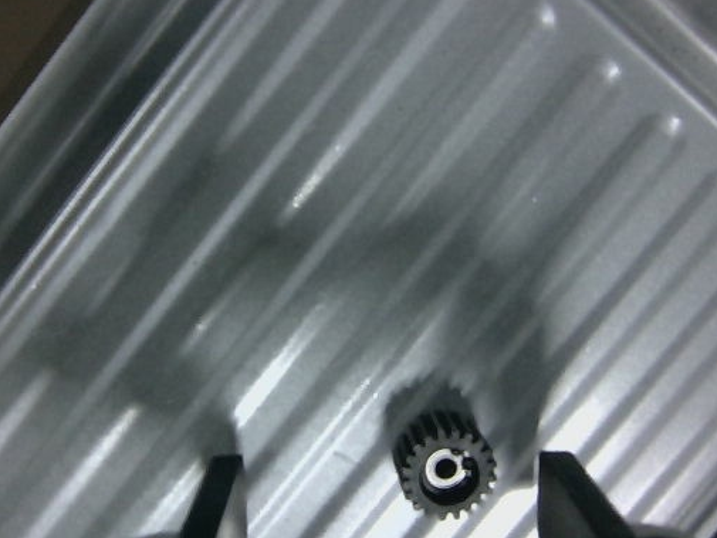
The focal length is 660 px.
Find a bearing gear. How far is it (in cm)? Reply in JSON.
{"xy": [443, 457], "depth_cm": 14.5}
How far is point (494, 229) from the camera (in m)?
0.149
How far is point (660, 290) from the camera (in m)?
0.153
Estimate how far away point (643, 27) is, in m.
0.145
